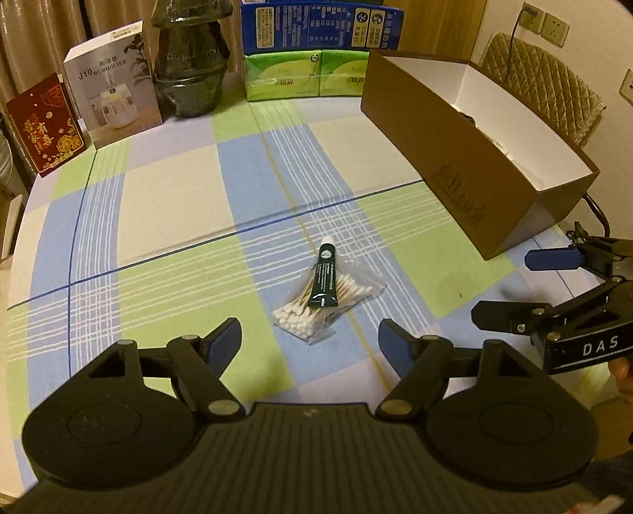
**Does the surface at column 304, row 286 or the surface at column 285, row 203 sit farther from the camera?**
the surface at column 285, row 203

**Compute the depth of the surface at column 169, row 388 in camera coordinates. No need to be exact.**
~212 millimetres

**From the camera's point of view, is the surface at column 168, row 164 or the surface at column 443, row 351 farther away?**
the surface at column 168, row 164

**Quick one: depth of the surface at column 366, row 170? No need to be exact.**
~389 millimetres

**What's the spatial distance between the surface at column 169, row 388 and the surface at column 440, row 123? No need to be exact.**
~405 millimetres

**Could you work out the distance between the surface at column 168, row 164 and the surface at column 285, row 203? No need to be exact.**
~192 millimetres

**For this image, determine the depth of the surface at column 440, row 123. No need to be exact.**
~313 millimetres

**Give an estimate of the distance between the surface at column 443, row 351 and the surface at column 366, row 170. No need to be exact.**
~337 millimetres

